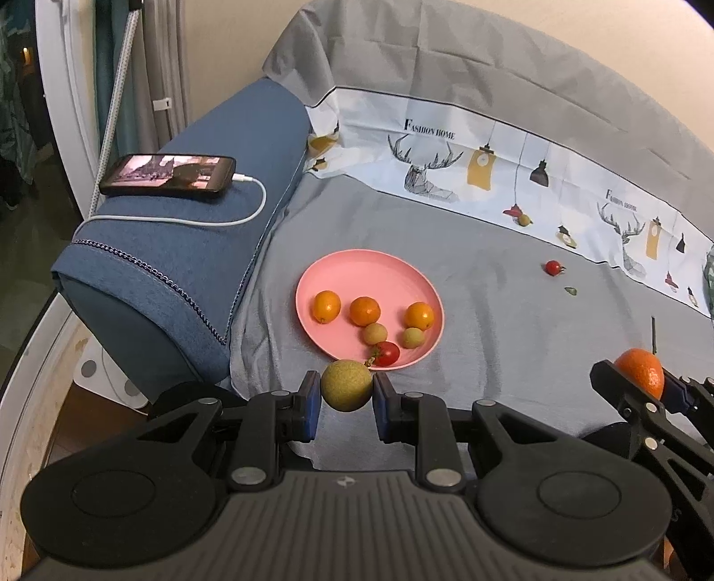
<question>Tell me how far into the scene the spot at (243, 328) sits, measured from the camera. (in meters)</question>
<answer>approx. 0.383 m</answer>
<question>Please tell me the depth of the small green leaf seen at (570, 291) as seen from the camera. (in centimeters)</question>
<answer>approx. 55.1 cm</answer>
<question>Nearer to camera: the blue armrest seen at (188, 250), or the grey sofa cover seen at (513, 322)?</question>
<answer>the blue armrest</answer>
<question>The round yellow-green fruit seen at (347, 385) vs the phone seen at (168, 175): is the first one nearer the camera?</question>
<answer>yes</answer>
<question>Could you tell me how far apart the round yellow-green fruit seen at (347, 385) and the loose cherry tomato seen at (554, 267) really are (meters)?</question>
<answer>approx. 0.601 m</answer>
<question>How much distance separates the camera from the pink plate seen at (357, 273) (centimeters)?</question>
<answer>approx. 48.7 cm</answer>
